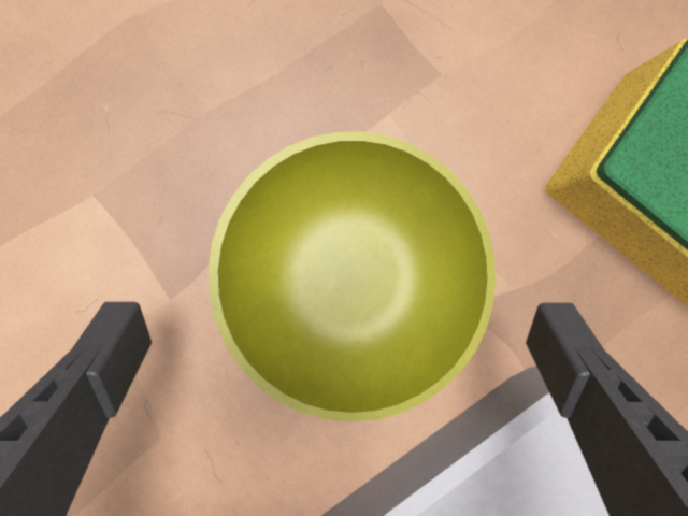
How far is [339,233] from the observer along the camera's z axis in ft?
0.56

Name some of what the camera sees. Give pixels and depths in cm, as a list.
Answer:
- bowl (352, 276): 17.0 cm

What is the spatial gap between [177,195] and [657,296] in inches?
7.94

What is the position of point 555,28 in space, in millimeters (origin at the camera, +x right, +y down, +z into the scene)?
(89, -97, 186)

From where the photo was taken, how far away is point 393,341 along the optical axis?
167 mm

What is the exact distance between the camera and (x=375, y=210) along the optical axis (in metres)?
0.17

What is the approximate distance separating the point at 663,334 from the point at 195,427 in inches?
7.71

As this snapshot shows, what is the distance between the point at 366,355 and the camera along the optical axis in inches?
6.52

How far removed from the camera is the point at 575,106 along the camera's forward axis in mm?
186

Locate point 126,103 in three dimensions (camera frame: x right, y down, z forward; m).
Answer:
(-0.082, -0.058, 0.167)

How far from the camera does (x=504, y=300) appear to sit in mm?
180

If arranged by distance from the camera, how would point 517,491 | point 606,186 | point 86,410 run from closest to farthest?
point 86,410, point 606,186, point 517,491

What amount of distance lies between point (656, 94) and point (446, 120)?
0.232 ft

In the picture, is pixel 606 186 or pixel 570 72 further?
pixel 570 72

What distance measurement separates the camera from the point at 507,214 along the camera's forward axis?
181 mm

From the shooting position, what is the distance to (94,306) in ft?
0.54

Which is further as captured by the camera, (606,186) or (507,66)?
(507,66)

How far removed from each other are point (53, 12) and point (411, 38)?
5.40 inches
